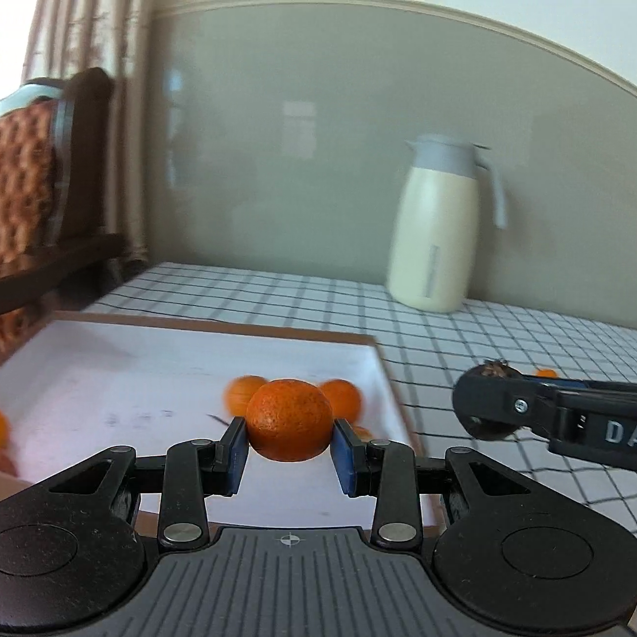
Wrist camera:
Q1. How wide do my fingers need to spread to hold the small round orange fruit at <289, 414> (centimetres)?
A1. 3 cm

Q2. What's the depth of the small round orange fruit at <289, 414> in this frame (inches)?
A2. 5 in

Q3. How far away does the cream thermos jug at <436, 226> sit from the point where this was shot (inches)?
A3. 19 in

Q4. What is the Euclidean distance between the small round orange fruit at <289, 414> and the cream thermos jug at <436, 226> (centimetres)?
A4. 45 cm

